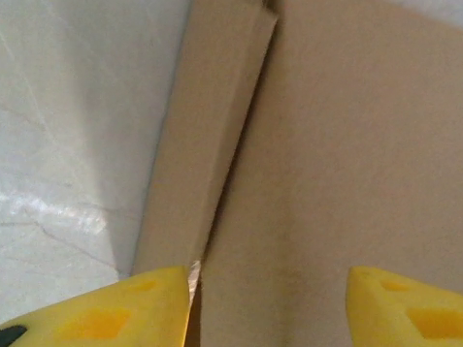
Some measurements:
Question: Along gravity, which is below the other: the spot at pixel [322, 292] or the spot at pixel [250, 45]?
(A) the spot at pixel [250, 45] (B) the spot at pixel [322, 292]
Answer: (A)

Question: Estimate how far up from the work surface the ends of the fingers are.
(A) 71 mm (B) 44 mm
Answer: (A)

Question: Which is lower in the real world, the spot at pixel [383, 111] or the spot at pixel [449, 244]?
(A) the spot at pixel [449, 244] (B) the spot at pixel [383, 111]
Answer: (B)

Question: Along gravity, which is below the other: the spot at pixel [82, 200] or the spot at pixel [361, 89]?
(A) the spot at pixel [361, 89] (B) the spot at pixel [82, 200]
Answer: (B)

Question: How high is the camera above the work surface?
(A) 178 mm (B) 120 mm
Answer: (B)

